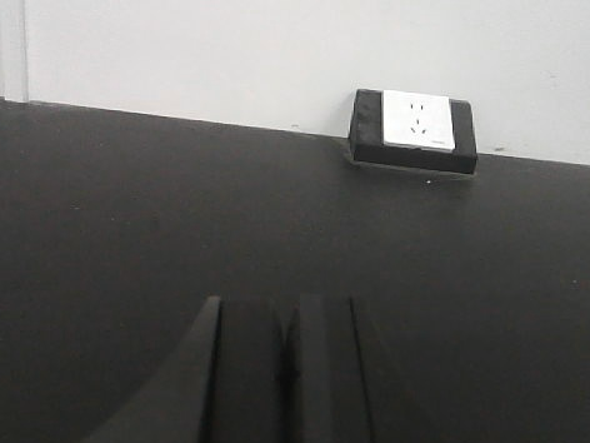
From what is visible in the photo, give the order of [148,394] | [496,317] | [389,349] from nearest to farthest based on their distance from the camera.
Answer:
[148,394] < [389,349] < [496,317]

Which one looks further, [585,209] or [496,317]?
[585,209]

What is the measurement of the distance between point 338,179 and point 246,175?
0.337ft

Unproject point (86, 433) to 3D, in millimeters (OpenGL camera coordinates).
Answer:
(-107, -108, -325)

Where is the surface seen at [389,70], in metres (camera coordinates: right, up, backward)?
(0.120, 0.193, -0.785)

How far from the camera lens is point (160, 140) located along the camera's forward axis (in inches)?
28.48

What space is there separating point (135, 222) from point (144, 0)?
1.134ft

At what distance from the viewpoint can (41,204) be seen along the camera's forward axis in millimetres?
545

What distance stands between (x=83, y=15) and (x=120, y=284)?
0.45 meters

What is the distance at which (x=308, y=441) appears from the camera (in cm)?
8.3

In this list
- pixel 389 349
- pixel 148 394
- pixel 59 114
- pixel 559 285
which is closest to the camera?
pixel 148 394

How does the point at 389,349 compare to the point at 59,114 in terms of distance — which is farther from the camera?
the point at 59,114

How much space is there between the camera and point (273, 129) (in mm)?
819

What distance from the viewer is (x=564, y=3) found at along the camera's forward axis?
0.75 m

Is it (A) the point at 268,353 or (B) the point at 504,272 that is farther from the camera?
(B) the point at 504,272

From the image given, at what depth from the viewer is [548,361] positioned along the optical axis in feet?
1.43

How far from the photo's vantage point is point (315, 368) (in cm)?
9.6

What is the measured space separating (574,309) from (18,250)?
43.4 cm

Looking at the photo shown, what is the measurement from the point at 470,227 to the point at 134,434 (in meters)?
0.57

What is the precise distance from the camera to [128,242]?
1.651ft

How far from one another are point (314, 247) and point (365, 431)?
1.494 ft

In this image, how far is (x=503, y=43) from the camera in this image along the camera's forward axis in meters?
0.77

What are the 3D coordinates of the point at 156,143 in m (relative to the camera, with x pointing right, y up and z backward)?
(-0.161, 0.091, -0.714)
